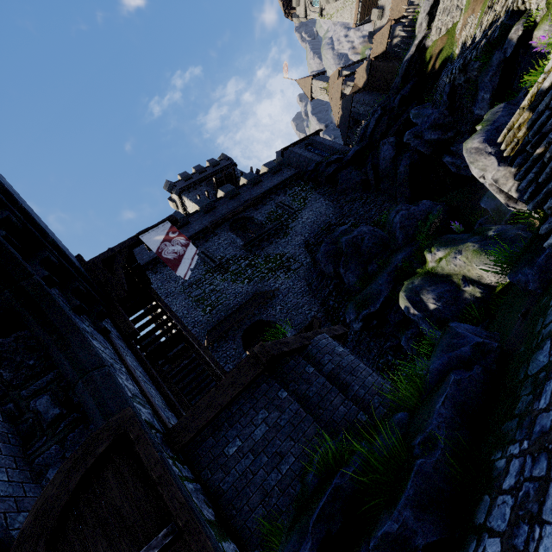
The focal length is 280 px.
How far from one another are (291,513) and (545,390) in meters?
3.62

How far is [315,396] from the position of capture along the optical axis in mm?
6297

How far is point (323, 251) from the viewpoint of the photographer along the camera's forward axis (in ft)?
64.3

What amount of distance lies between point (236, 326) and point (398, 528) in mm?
15037

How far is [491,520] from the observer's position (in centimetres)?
270

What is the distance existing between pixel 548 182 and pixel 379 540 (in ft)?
22.0

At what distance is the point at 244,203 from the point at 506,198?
21.2 meters

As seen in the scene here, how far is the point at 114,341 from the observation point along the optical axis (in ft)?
23.6

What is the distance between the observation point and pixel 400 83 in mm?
27547

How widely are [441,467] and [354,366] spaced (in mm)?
3714

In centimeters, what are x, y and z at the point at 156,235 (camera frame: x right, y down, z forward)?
(-400, -134, 924)

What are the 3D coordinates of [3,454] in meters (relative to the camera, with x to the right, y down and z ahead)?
(-3.05, 2.01, 3.10)

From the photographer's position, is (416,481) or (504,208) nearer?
(416,481)

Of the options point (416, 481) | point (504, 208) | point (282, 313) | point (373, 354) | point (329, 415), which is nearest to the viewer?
point (416, 481)

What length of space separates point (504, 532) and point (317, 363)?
4801 millimetres

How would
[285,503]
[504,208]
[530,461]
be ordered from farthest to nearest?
1. [504,208]
2. [285,503]
3. [530,461]

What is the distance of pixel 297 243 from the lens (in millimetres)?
23547

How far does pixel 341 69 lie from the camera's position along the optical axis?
44.1 m

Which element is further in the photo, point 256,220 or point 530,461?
point 256,220

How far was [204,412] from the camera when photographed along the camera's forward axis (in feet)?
17.6

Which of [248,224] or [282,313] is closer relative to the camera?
[282,313]

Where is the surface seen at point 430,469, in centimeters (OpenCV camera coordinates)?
(194, 243, 347)

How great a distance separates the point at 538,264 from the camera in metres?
4.96
